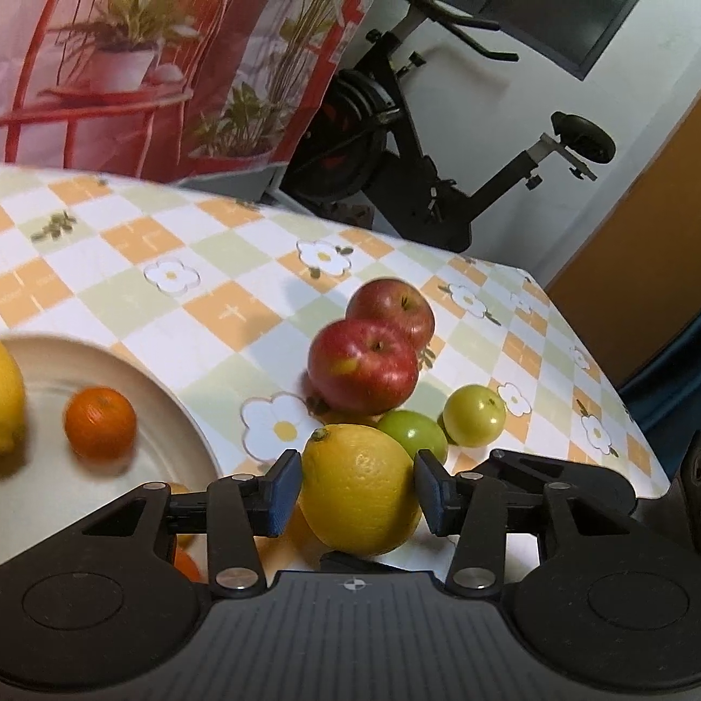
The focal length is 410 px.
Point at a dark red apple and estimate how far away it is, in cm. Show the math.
Location: (362, 363)
Edges: (308, 367), (417, 367)
Size in the image = 417 - 308 = 109 px
Real size: about 6.6 cm
Distance from the camera = focal length * real size / size in the image = 410 * 6.6 / 109 = 24.8 cm
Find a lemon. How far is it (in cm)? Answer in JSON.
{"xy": [358, 500], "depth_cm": 14.5}
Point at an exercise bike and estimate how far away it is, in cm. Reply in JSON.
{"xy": [343, 157], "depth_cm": 121.5}
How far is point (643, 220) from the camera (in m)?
0.668
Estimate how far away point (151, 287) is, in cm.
25.8
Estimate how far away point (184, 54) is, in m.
0.575
